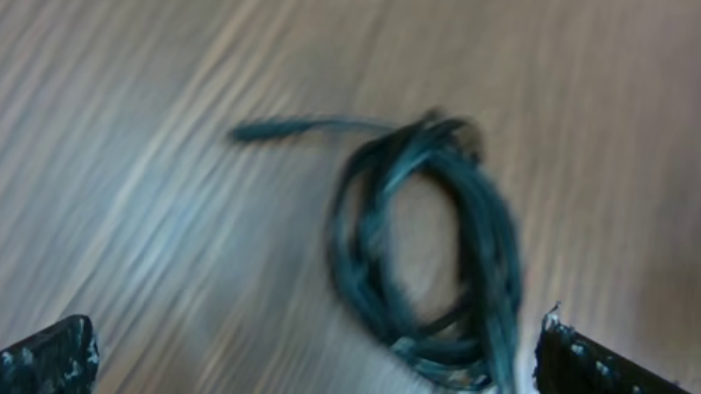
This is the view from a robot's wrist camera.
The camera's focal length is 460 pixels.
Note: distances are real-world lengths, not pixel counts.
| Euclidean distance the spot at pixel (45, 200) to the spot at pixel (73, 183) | 1.3 cm |
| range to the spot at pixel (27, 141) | 19.0 cm |
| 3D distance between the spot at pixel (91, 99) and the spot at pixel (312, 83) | 10.4 cm |
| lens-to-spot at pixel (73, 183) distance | 19.2 cm |
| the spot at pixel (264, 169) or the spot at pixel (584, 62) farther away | The spot at pixel (584, 62) |
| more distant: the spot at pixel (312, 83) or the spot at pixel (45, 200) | The spot at pixel (312, 83) |
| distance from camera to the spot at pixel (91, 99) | 20.0 cm |
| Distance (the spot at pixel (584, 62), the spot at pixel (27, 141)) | 29.8 cm |
